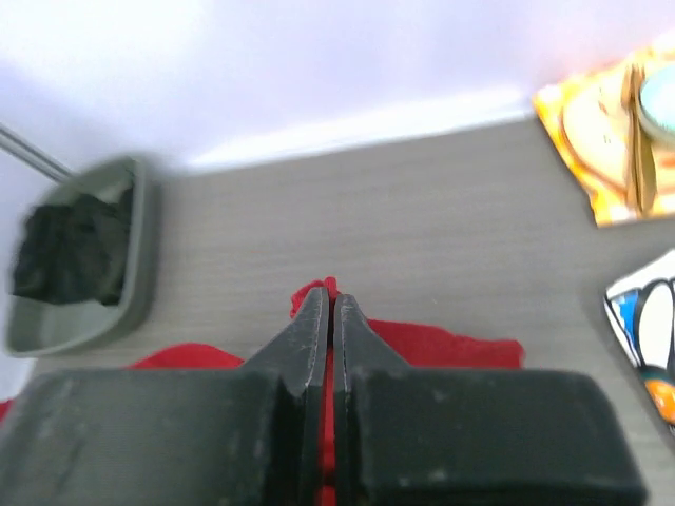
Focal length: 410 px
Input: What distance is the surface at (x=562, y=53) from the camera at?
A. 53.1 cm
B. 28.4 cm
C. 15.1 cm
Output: A. 53.1 cm
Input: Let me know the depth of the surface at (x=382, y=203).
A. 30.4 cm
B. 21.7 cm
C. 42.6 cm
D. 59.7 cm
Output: D. 59.7 cm
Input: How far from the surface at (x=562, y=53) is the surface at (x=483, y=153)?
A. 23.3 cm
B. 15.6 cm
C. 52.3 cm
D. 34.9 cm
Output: B. 15.6 cm
